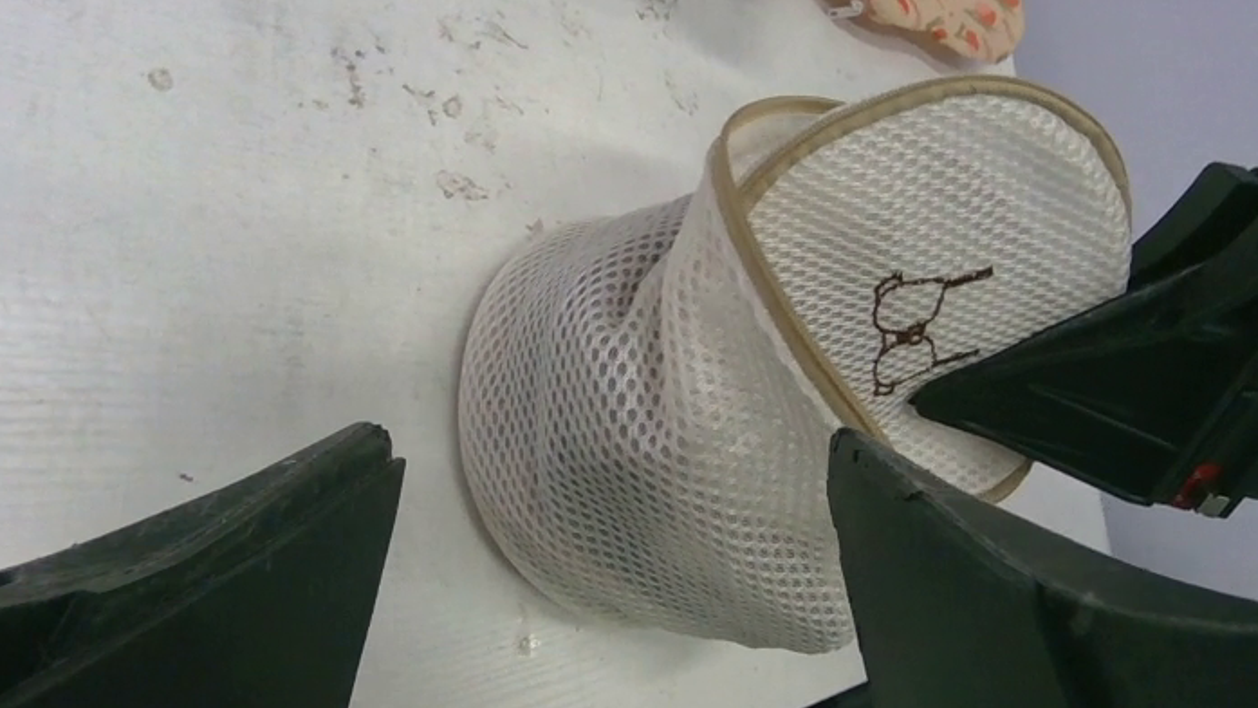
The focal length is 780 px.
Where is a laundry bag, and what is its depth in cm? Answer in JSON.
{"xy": [731, 320], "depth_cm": 19.3}
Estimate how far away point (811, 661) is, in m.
0.379
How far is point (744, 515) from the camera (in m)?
0.207
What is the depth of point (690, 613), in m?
0.240
